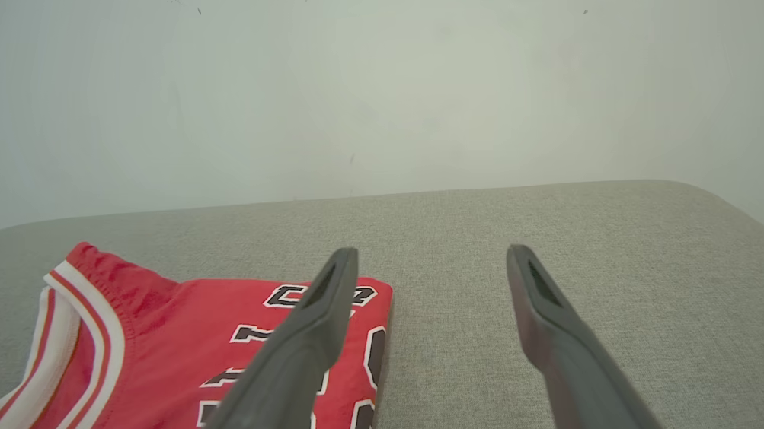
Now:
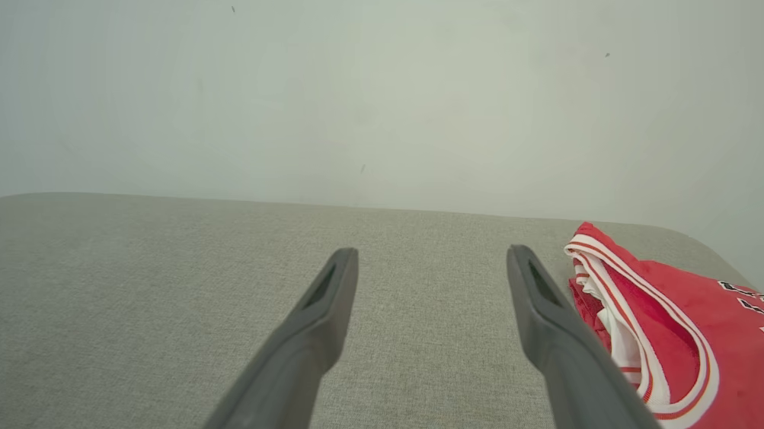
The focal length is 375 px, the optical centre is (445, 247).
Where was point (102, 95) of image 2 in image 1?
[80, 119]
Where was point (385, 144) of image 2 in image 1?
[372, 132]
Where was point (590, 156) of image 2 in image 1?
[581, 119]
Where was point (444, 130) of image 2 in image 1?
[429, 110]
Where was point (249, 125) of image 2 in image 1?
[231, 130]
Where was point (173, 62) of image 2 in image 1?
[147, 76]
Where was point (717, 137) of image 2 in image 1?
[707, 83]
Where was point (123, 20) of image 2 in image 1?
[91, 39]
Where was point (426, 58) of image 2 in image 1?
[402, 39]
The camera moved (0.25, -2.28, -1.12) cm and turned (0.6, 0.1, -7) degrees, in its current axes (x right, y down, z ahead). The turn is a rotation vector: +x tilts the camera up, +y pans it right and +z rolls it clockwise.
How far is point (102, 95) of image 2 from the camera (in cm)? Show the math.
Same point in image 1: (80, 119)
Lens distortion: too large to triangulate
Depth by eye ≈ 62.8 cm
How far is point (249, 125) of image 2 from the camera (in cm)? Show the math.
Same point in image 1: (231, 130)
Lens distortion: small
Without the rotation = (231, 130) rotated by (-0.6, -0.1, 7) degrees = (246, 109)
Parallax in y = 109 - 125 = -16 px
Pixels from centre = 109 - 247 = -138 px
Depth = (focal length × move down - pixels from centre × move ahead) / parallax = (375 × (-2.28) - (-138) × (-1.12)) / (-16) = (-855 - 154.56) / (-16) = -1009.56 / (-16) = 63.1 cm
